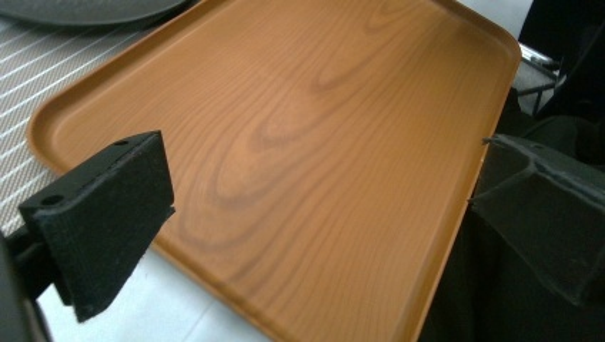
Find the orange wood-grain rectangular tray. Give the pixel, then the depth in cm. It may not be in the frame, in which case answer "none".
x=300, y=143, 23cm
